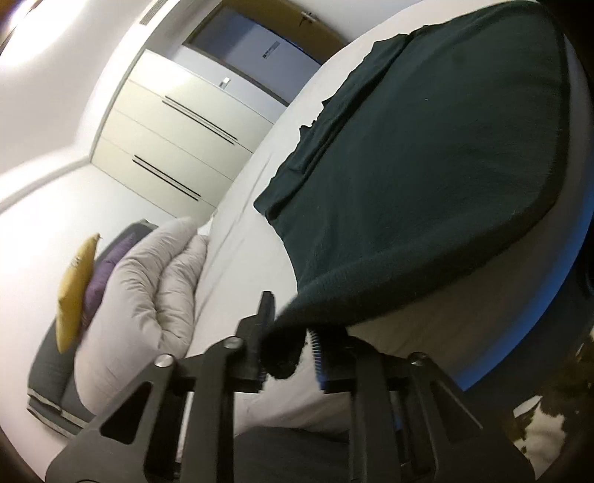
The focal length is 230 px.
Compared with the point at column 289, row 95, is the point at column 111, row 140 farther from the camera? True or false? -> False
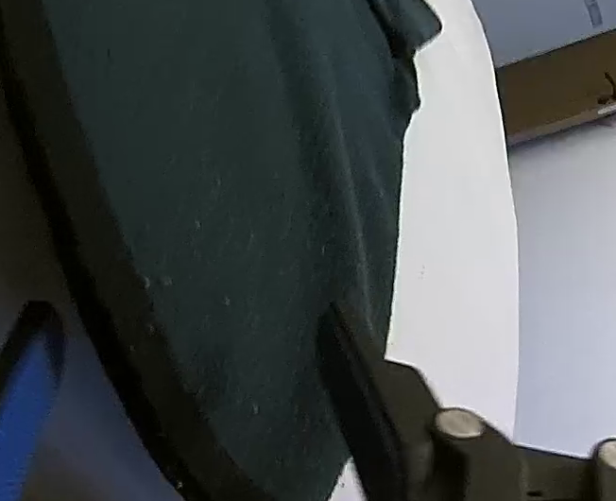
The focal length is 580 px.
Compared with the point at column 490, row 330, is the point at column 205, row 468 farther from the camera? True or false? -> False
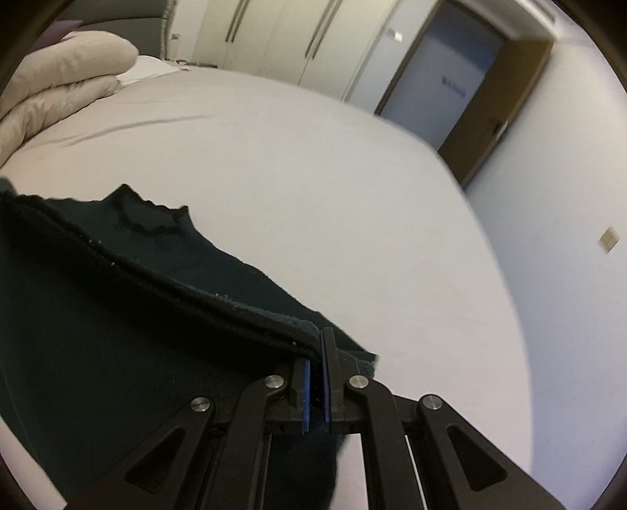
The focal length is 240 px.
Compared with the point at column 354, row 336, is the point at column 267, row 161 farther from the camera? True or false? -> True
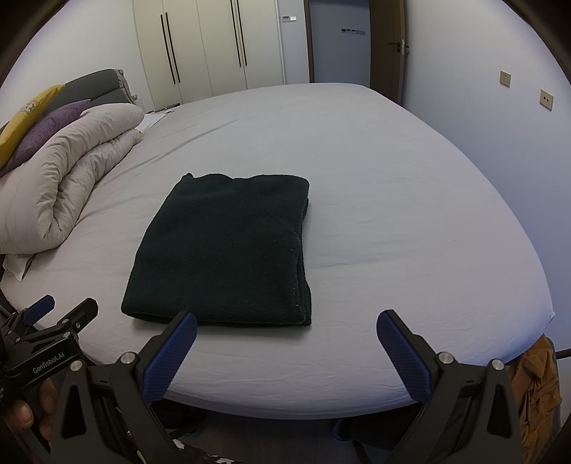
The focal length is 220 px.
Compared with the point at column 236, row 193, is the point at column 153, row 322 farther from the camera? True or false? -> False
